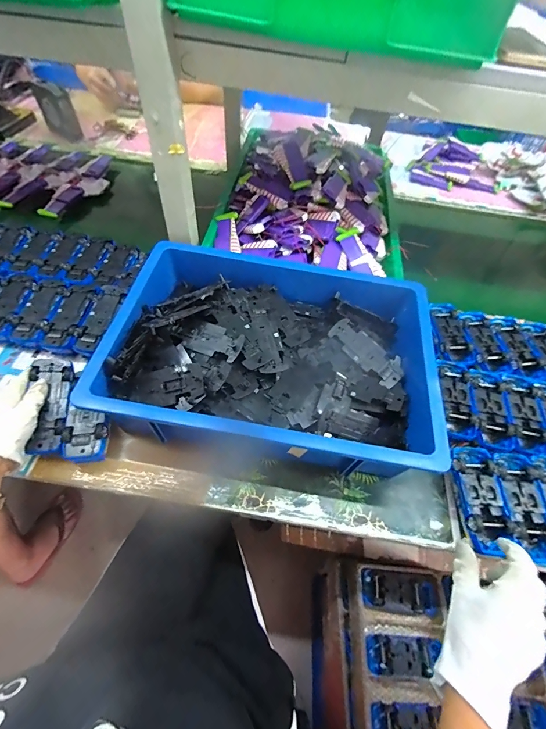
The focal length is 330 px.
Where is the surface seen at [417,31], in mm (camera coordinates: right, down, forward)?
(151, -348, 346)

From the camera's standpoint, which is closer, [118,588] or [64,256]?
[118,588]

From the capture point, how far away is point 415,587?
61.4cm

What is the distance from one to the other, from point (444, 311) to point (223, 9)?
544 mm

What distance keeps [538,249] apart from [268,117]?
1.290 metres

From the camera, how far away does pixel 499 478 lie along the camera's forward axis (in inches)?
17.65

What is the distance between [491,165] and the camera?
1023mm

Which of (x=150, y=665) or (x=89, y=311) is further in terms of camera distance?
(x=89, y=311)

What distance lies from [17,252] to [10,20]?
1.106ft

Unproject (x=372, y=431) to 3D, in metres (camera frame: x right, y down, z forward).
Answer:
(0.138, 0.092, 0.458)

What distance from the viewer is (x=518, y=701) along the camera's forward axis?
1.766 feet

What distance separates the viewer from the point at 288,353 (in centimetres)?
50.0

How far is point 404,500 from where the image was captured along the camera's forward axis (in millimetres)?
463

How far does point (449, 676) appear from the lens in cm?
32.5

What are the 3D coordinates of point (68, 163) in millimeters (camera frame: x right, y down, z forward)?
(-526, -517, 853)

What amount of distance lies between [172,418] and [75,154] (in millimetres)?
897

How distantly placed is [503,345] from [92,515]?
133.0 cm

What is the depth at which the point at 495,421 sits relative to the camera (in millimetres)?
505

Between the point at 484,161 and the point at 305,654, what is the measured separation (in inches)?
60.77

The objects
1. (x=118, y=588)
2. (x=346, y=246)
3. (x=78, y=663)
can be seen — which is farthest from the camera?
(x=346, y=246)

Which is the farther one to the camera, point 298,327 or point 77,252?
point 77,252

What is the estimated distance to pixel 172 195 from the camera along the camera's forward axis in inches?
20.86

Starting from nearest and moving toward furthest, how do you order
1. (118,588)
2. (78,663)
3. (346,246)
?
(78,663) < (118,588) < (346,246)
